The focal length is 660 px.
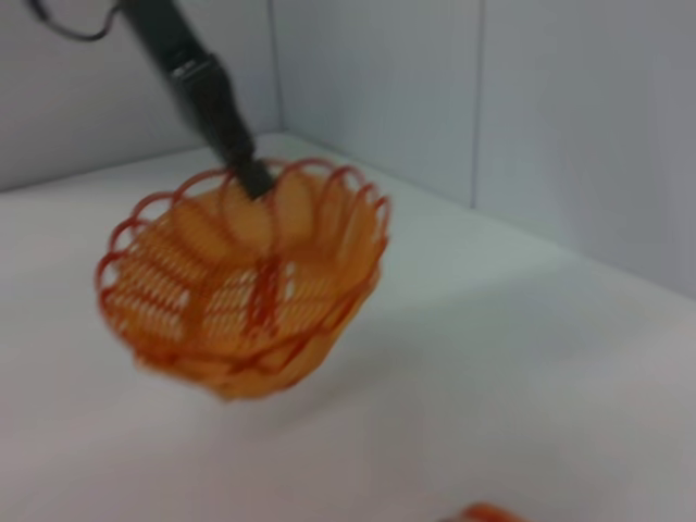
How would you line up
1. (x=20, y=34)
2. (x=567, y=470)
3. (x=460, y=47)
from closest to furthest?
(x=567, y=470)
(x=460, y=47)
(x=20, y=34)

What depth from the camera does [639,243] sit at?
0.48m

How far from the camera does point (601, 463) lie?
325 millimetres

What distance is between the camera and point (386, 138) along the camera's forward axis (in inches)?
27.95

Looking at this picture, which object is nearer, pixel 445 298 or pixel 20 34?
pixel 445 298

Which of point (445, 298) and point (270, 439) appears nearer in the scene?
point (270, 439)

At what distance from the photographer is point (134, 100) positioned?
80.9 centimetres

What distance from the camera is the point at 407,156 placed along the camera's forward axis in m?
0.69

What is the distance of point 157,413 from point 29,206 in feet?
1.42

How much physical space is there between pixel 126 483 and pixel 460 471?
0.544 feet

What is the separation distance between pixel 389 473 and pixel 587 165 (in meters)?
0.29

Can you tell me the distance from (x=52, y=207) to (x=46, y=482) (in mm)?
438

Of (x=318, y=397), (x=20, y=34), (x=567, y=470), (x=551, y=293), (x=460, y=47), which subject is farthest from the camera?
(x=20, y=34)

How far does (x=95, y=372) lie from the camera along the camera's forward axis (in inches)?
16.59

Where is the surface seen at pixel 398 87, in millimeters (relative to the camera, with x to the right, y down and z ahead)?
(44, -177, 666)

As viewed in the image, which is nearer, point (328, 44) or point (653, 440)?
point (653, 440)

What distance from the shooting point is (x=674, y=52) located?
0.41m

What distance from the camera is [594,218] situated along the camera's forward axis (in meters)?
0.50

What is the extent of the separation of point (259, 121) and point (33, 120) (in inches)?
11.05

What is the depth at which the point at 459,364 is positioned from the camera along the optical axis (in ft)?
1.32

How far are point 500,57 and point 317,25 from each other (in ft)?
0.99

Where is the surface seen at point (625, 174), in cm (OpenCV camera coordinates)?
(19.1, -6.2, 46.9)

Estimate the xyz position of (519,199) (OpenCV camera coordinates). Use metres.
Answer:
(0.141, -0.054, 0.566)
